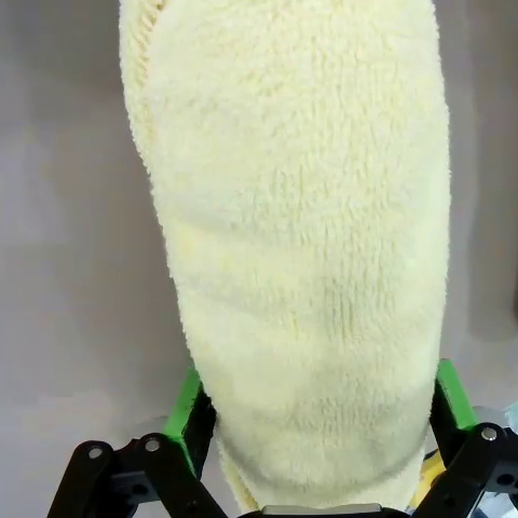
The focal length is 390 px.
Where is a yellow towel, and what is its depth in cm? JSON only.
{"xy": [289, 121], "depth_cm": 6.4}
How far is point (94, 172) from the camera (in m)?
0.113
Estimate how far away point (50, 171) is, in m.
0.106
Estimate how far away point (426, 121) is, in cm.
7.0
